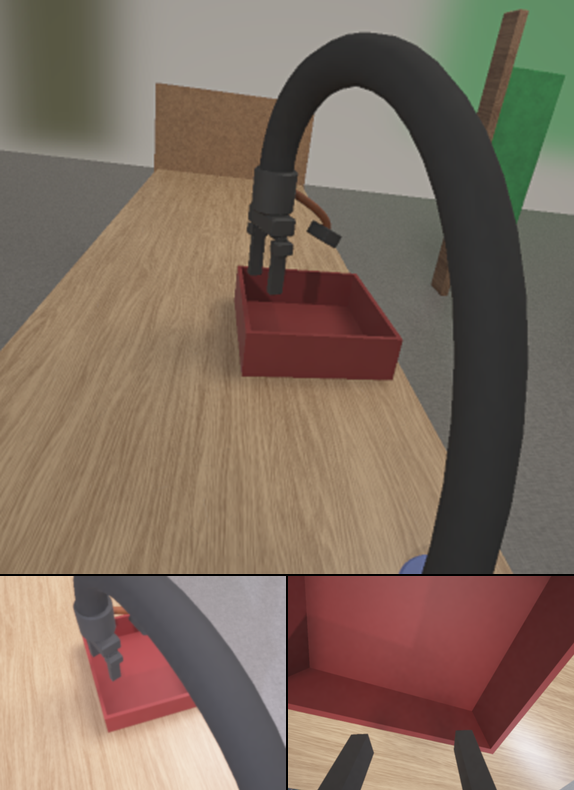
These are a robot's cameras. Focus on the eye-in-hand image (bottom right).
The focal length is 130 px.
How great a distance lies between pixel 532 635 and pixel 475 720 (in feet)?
0.425

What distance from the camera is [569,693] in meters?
0.218

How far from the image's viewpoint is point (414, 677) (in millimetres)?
193

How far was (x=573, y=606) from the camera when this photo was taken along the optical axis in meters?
0.115

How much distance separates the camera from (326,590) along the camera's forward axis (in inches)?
5.61

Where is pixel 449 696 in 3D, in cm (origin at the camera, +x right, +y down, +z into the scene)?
(2.9, 2.1, 20.9)

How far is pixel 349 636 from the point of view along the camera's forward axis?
0.165 m

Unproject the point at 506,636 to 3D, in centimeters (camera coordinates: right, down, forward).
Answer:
(9.7, -5.9, 17.2)

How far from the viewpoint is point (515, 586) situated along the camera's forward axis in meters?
0.148

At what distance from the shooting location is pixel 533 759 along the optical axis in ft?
0.960

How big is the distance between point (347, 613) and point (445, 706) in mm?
179

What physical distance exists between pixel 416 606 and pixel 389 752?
0.264m

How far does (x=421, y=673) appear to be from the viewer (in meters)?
0.190

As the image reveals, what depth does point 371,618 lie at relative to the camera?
6.16 inches

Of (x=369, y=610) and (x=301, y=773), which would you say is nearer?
(x=369, y=610)

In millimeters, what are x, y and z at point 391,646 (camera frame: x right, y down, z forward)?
(-52, -48, 172)

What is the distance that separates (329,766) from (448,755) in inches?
10.15

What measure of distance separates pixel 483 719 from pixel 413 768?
0.683ft

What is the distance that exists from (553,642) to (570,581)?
0.194ft
